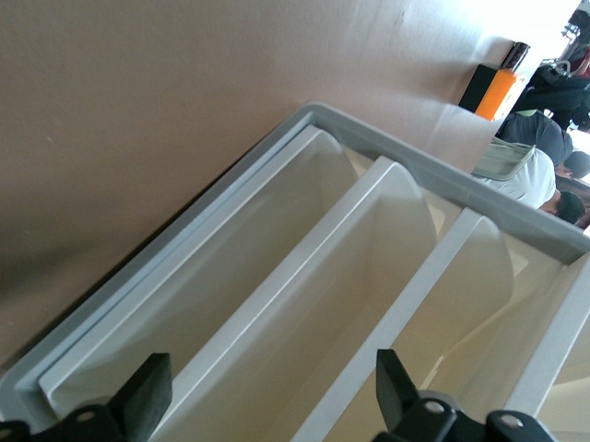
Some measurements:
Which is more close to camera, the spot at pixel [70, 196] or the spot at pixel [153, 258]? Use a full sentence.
When the spot at pixel [70, 196] and the spot at pixel [153, 258] are compared by distance to the camera, the closer is the spot at pixel [70, 196].
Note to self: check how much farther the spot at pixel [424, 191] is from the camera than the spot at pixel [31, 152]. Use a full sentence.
The difference in camera distance, the spot at pixel [424, 191] minus the spot at pixel [31, 152], is 94mm.
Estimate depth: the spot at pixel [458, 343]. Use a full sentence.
The spot at pixel [458, 343] lies at roughly 393mm from the camera.
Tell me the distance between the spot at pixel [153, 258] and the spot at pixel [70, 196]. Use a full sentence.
Taking depth into account, the spot at pixel [153, 258] and the spot at pixel [70, 196] are 63mm apart.
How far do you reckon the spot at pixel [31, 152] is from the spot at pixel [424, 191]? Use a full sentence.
In the real scene, the spot at pixel [31, 152] and the spot at pixel [424, 191] are separated by 225mm, point to point.
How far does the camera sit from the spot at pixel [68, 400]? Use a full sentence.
The camera is separated from the spot at pixel [68, 400] by 217mm.
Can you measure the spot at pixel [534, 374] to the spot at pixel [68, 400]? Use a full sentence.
The 3D distance between the spot at pixel [534, 374] and the spot at pixel [68, 400] comes to 259mm.
